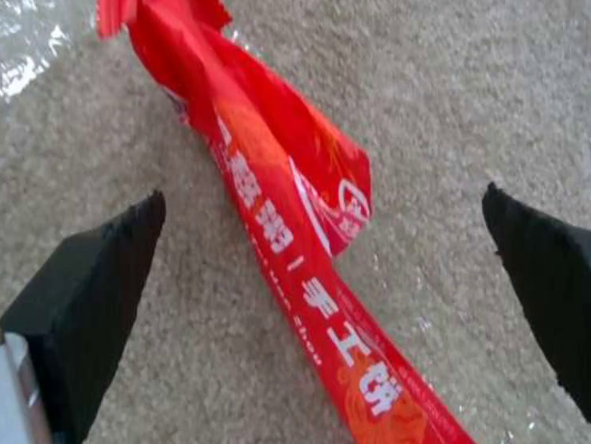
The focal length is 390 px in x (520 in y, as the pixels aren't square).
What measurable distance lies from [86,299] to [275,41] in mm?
143

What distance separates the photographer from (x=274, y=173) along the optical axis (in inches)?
5.09

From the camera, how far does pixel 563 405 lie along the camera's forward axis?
0.18 meters

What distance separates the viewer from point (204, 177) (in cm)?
17.5

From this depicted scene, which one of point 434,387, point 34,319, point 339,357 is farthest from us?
point 434,387

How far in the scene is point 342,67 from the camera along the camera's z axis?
0.20 metres

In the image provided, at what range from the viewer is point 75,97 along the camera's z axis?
0.17 m

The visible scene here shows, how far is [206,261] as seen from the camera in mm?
169

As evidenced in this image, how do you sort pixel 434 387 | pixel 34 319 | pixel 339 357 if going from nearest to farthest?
pixel 34 319
pixel 339 357
pixel 434 387

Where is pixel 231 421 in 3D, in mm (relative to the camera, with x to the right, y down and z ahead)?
(-26, 60, 159)

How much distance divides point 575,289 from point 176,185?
0.15 meters

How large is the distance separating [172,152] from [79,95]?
1.83 inches

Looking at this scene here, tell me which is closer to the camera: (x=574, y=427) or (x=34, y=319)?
(x=34, y=319)

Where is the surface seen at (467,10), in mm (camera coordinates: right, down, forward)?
(97, -90, 218)

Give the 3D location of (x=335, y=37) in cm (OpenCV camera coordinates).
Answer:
(2.1, -7.2, 20.1)

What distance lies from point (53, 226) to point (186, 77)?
79mm

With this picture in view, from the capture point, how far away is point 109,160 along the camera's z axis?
0.17m

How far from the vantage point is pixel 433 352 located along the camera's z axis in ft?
0.58

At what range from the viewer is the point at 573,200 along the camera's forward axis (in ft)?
0.67

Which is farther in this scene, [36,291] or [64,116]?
[64,116]

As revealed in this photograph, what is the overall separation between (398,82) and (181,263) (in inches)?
5.00

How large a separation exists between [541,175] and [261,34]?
156mm
